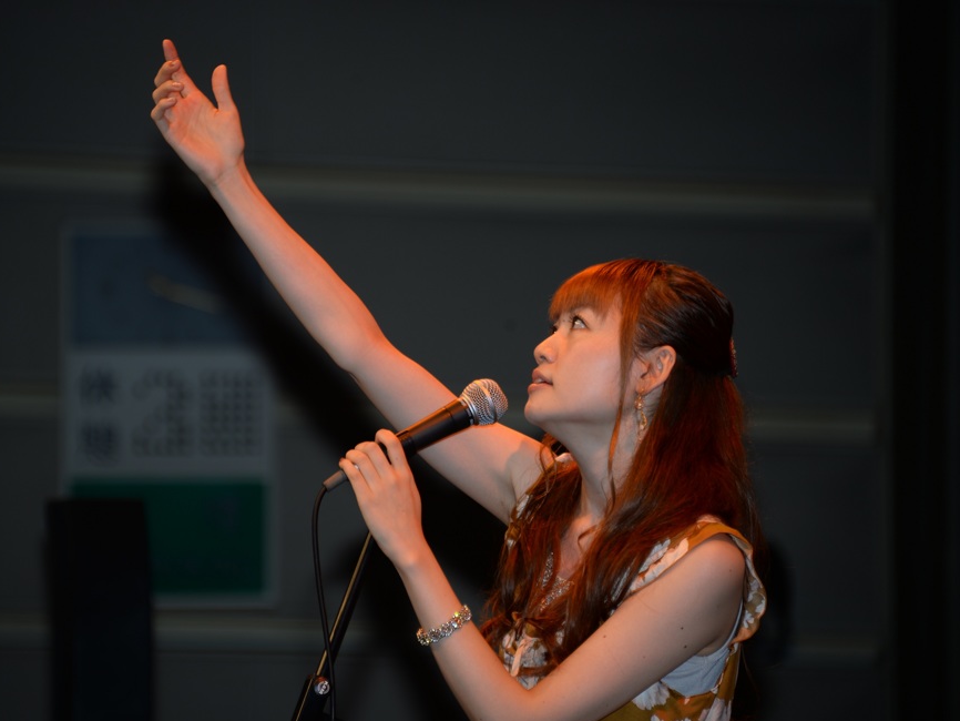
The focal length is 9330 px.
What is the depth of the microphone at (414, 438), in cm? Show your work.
Edges: (326, 492), (494, 380)
Real span across the line of sight: about 22.1 cm
Apparent span = sqrt((494 - 326)^2 + (492 - 380)^2) = 202 px
Distance from the camera = focal length * real span / apparent span = 9330 * 22.1 / 202 = 1020.8 cm
